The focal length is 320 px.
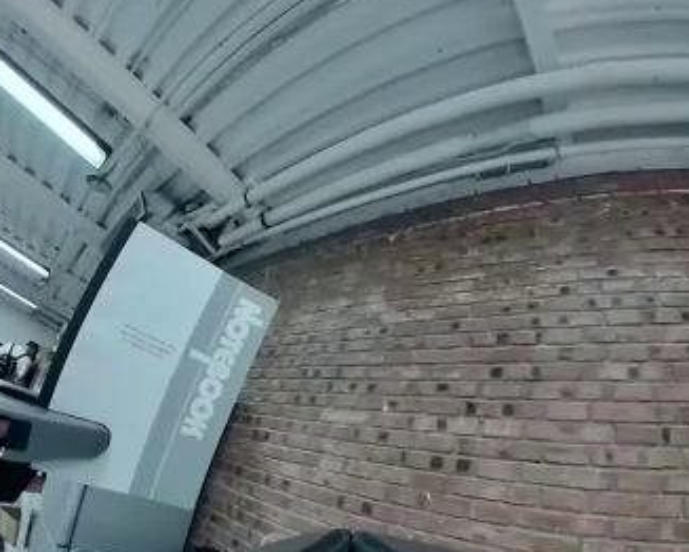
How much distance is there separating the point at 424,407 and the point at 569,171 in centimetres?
121.0

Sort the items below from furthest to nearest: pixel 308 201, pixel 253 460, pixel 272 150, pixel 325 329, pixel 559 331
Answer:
pixel 272 150 → pixel 308 201 → pixel 325 329 → pixel 253 460 → pixel 559 331

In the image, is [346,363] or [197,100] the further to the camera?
[197,100]

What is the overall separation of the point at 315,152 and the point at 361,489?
186.1 centimetres

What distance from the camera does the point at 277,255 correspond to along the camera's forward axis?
85.88 inches

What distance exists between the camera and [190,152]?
2.05m

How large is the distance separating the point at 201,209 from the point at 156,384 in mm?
2389

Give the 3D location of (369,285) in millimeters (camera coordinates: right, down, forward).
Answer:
(114, 41, 1459)

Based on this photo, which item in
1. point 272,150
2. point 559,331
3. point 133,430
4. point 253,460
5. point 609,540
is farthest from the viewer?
point 272,150

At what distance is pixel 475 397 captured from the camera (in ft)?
2.83

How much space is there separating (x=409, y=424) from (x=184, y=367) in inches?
33.92

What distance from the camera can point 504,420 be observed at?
76.7cm

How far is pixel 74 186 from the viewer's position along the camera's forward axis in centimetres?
272.7

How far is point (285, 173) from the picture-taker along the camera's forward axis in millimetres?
1690

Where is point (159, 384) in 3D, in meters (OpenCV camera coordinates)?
(-0.139, 0.073, 0.206)

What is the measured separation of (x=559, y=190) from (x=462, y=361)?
89.0 centimetres

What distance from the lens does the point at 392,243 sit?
1575mm

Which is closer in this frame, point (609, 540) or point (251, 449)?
point (609, 540)

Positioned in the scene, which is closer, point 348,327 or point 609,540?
point 609,540

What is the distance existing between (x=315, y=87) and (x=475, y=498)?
6.486 feet

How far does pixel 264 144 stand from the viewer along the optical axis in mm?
2054

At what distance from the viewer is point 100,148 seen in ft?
5.87

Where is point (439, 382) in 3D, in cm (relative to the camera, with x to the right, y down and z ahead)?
(31.0, 33.3, 95.9)
